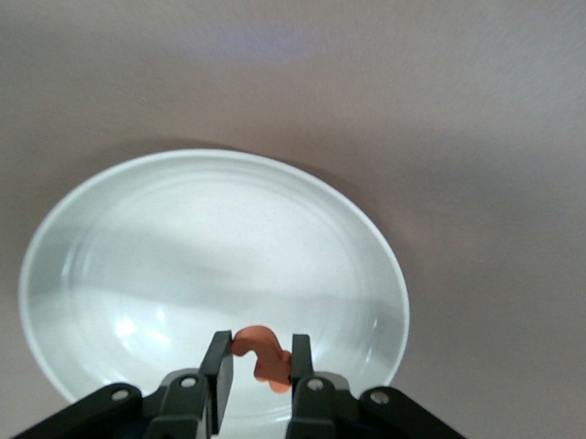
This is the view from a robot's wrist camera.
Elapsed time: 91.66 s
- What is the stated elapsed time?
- 91.66 s
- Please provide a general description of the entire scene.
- A black robotic gripper at the bottom of the image holds a small, curved orange object between its two fingers. The object is positioned over a round, glossy white dish. The dish rests on a plain greyish-beige surface.
- The point at column 177, row 10 closer than the point at column 539, row 224? Reply YES or NO.
- YES
- Say how much deeper the point at column 500, row 298 sits than the point at column 128, row 127. A rough figure will do.
- 4 cm
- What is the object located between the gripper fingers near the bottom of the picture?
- A small, curved orange piece
- closer to camera: the plate @ column 101, row 267 or the point at column 23, row 415?
- the plate @ column 101, row 267
- Along the viewing direction, how far away is the point at column 556, row 232? A rough figure will do.
- 20 cm
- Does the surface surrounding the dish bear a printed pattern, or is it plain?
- It is plain.
